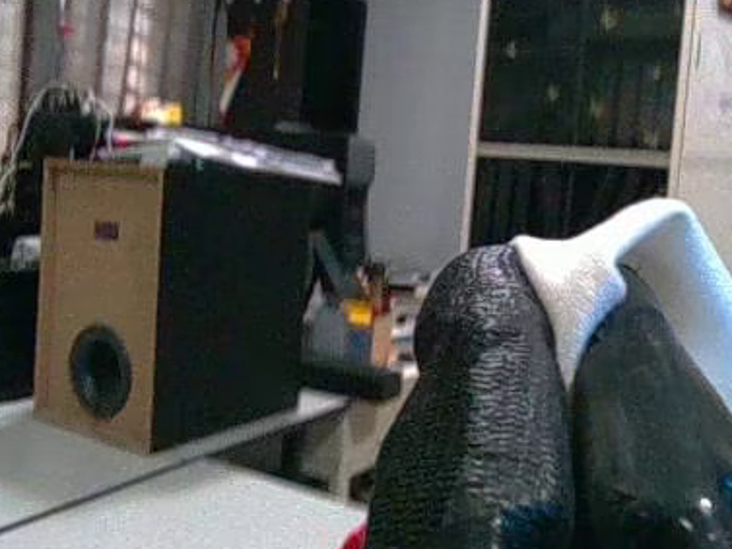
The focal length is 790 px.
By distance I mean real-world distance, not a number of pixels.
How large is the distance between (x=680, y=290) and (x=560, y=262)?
2.1cm

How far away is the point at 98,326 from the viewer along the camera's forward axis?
3.441 feet

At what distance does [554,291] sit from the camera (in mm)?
77

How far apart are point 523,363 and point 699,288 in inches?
1.43

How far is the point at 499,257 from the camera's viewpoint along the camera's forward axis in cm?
8.3

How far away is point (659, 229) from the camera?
8.9cm

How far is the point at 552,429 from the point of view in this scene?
0.206ft

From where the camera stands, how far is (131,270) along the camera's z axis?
1.004 meters

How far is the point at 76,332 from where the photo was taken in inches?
42.39

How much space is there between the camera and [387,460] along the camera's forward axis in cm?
6.7

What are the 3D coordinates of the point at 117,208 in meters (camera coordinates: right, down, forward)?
(-0.297, -0.081, 1.010)

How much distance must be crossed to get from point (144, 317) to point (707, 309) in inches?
37.53

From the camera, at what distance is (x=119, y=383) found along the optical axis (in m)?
1.040

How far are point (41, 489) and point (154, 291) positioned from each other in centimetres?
23.7

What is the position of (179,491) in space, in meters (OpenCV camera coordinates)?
(-0.196, 0.232, 0.907)

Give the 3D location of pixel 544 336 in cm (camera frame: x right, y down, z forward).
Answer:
(1.6, 0.6, 7.2)
